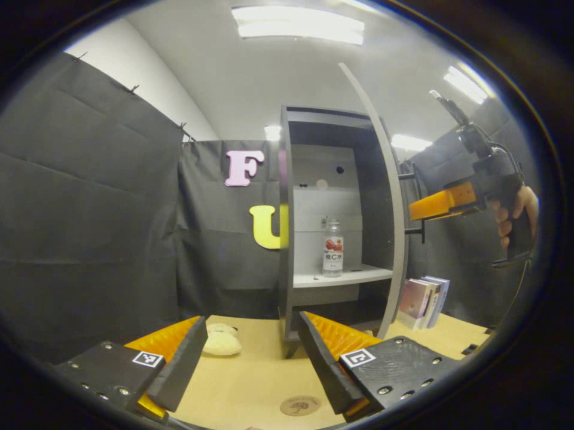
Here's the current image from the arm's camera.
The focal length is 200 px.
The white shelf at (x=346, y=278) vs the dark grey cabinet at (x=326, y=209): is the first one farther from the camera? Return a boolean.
False
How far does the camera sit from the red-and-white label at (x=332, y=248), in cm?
56.8 centimetres from the camera.
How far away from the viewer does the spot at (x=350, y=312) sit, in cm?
The spot at (x=350, y=312) sits about 62.1 centimetres away.
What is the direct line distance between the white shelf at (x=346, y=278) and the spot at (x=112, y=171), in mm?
1057 millimetres or so.
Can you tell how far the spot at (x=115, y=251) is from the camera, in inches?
Roughly 21.9 inches.
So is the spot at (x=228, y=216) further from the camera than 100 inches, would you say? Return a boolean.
False
